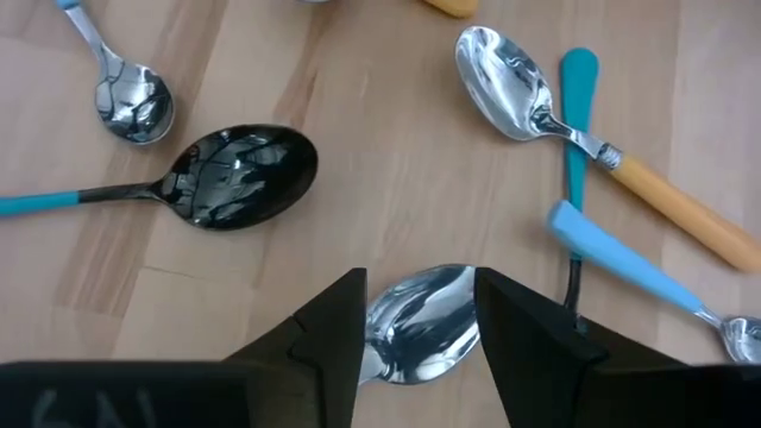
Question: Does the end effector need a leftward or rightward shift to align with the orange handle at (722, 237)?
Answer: right

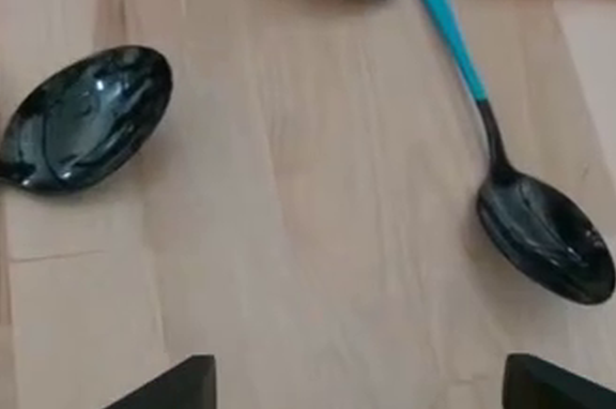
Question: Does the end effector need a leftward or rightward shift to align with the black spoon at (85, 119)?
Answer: left

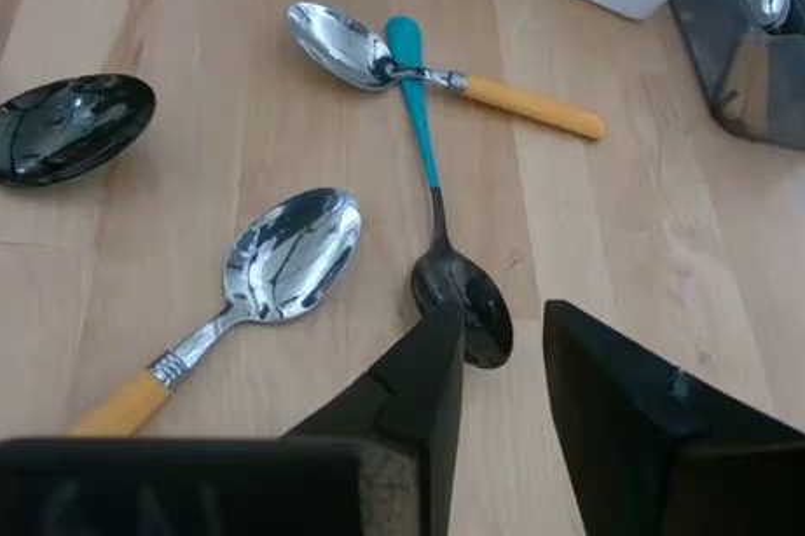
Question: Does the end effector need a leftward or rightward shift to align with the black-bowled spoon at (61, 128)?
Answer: left

